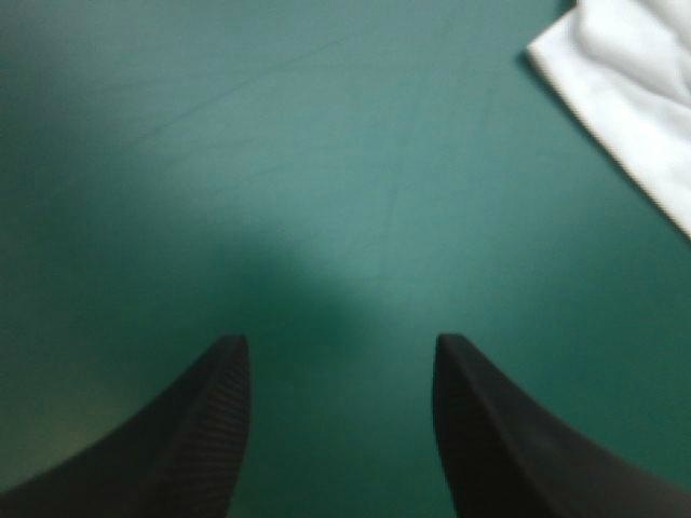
Of the T-shirt at x=632, y=81 and the spot at pixel x=184, y=501, the more distant from the viewpoint is the T-shirt at x=632, y=81.
The z-distance from the camera to the spot at pixel x=627, y=244 is twenty-three centimetres.
The estimated distance from the T-shirt at x=632, y=81 to the spot at pixel x=627, y=244 is seven centimetres.
Seen from the camera, the spot at pixel x=137, y=117 lies at a depth of twenty-one centimetres.
The spot at pixel x=238, y=46 and the spot at pixel x=137, y=117 sit about five centimetres from each other.
The depth of the spot at pixel x=650, y=60 is twenty-three centimetres.
